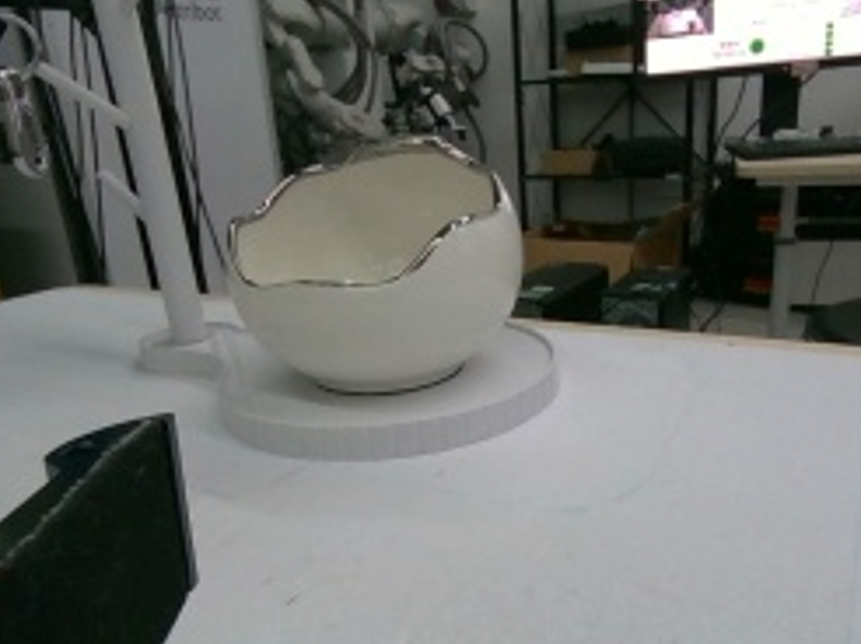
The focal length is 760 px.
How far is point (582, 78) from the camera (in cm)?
301.1
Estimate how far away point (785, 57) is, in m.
1.54
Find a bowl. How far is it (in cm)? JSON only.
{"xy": [372, 253], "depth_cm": 39.5}
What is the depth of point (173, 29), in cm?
204.5
